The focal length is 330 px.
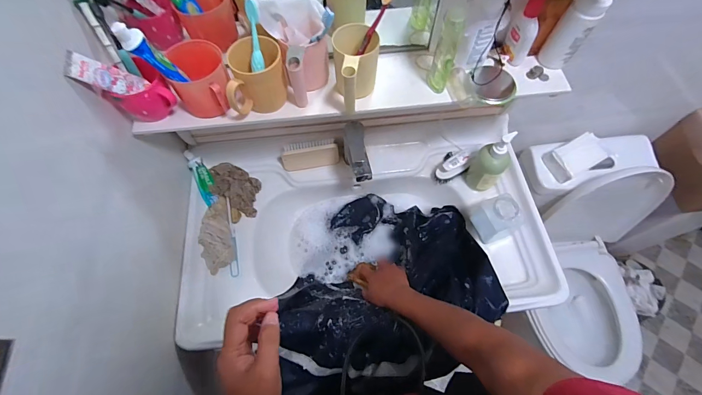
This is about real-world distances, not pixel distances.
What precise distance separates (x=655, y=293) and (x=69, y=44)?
1.97 m

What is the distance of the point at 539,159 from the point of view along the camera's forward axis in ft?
3.21

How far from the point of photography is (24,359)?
1.140 ft

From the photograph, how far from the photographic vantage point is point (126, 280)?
0.54m

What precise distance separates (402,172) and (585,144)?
521mm

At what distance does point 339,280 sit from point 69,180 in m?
0.58

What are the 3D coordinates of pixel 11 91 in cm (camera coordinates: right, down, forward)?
(-39.8, -12.4, 39.1)

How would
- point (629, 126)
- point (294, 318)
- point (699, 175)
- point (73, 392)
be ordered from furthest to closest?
1. point (629, 126)
2. point (699, 175)
3. point (294, 318)
4. point (73, 392)

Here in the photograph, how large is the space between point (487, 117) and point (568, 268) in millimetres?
776

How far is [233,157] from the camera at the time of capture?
86.1 cm

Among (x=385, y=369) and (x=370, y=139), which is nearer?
(x=385, y=369)

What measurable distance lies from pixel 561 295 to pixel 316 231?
0.58 metres

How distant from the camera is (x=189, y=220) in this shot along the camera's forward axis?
2.562 feet

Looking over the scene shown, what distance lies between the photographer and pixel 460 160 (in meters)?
0.82

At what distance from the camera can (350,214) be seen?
90.4 centimetres

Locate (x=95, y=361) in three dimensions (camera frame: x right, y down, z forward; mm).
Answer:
(-345, 221, 449)

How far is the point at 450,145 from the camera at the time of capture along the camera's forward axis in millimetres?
900

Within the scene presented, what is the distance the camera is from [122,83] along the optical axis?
1.709 feet

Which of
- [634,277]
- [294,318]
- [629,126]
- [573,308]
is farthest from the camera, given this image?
[634,277]

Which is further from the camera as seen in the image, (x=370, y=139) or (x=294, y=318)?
(x=370, y=139)

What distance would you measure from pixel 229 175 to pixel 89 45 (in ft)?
1.26

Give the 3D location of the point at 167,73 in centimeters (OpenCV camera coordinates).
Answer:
(-28.0, -18.9, 50.8)

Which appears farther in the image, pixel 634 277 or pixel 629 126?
pixel 634 277
